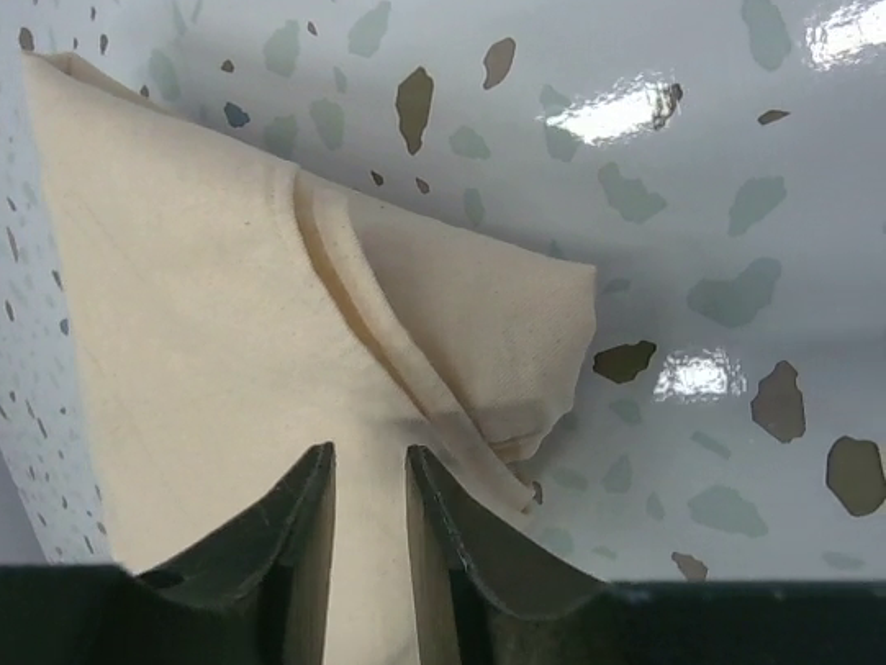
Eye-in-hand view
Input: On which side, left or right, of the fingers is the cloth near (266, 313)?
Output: Left.
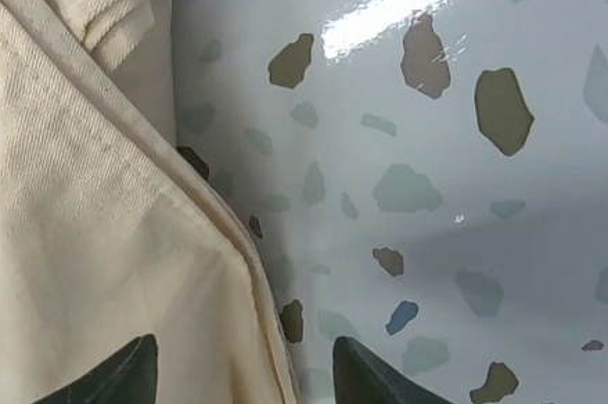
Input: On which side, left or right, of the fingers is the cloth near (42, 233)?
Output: Left.
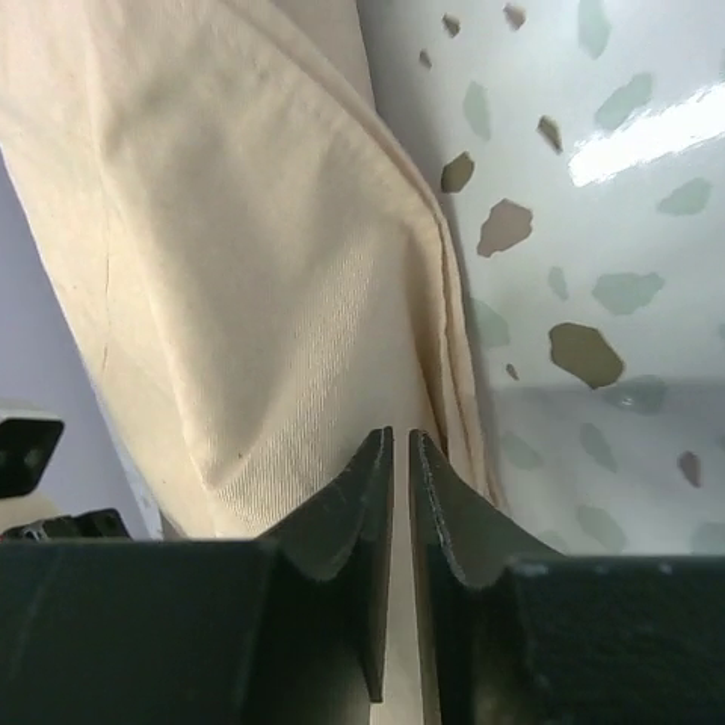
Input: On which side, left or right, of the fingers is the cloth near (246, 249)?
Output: Left.
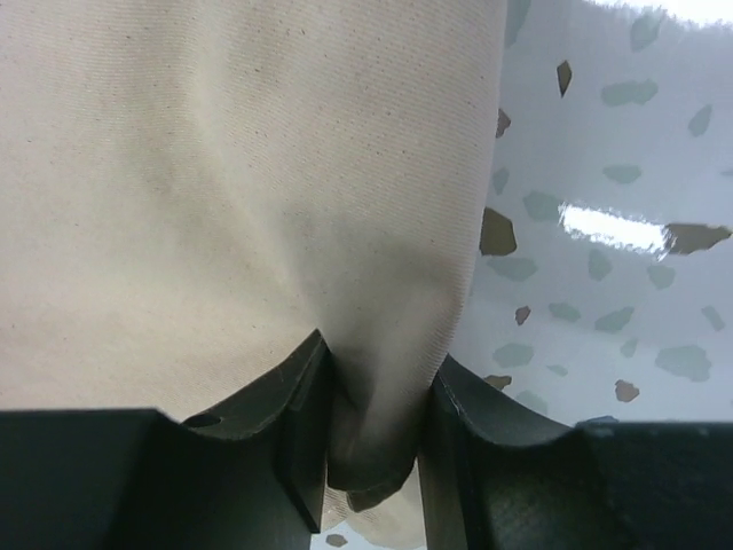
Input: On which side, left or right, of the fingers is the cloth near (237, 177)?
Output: Left.
